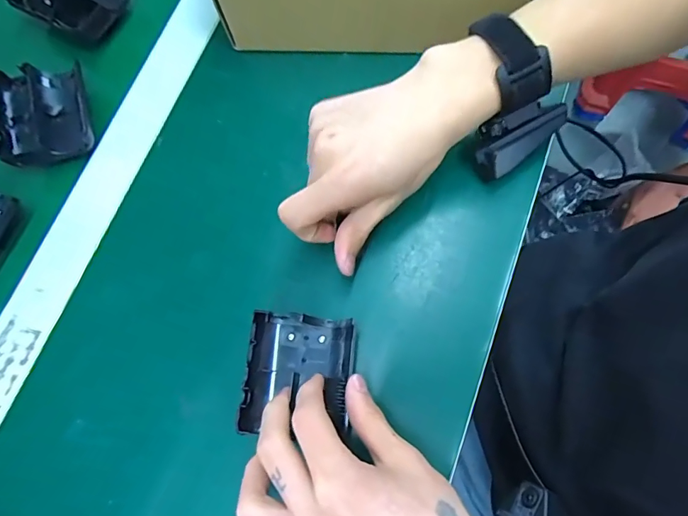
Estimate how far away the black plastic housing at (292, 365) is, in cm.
28.1
